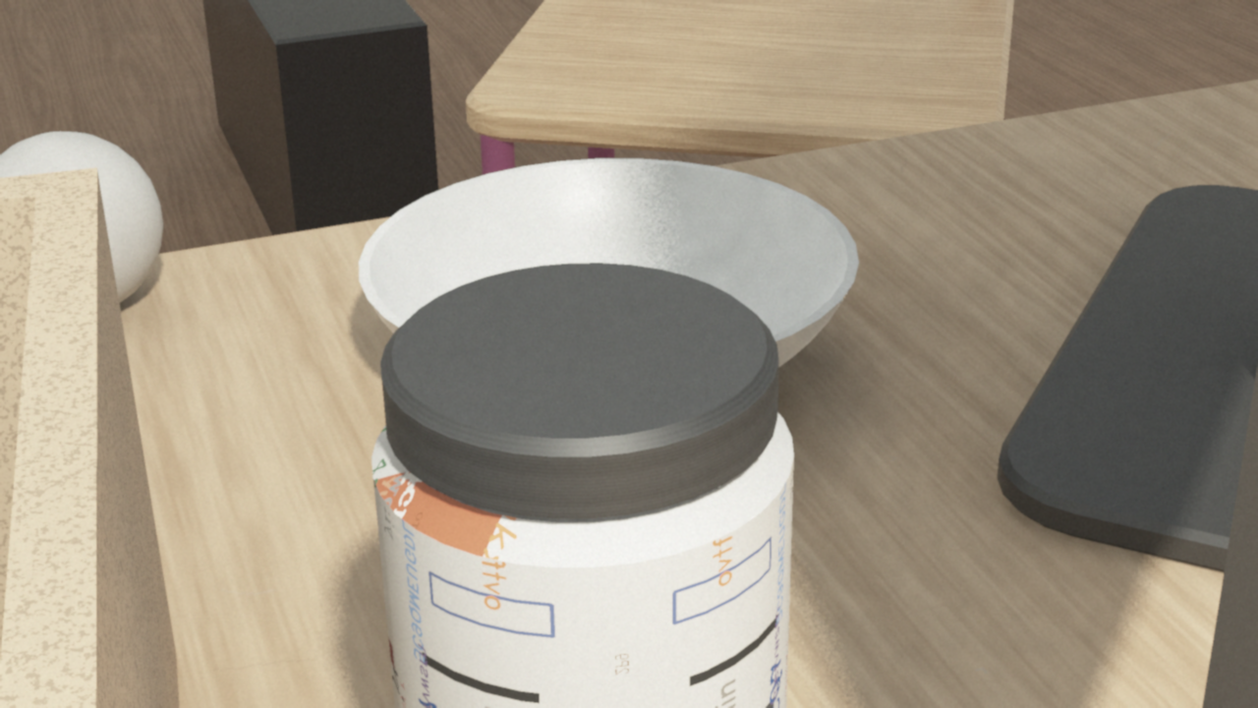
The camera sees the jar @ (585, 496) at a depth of 28.2 cm.
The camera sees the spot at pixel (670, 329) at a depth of 31.0 cm.
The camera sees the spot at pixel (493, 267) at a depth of 57.6 cm.
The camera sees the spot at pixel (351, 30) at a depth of 211.7 cm.
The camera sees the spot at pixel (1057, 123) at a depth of 71.1 cm.
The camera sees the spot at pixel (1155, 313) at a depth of 54.8 cm.
